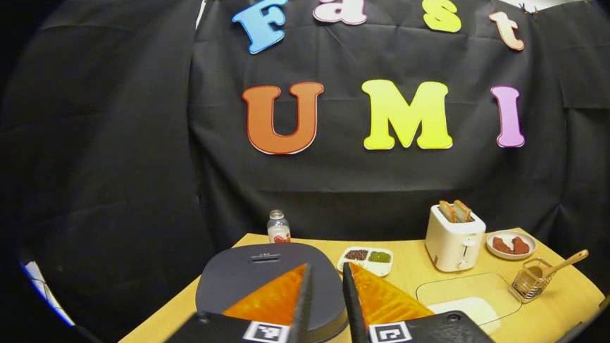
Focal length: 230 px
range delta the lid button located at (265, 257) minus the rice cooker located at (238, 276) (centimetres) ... 6.2
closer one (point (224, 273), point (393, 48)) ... point (224, 273)
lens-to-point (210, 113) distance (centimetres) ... 84.6
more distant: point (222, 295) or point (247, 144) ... point (247, 144)
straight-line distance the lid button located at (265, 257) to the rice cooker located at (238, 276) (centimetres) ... 7.1
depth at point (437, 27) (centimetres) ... 63.1
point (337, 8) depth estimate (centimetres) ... 70.7
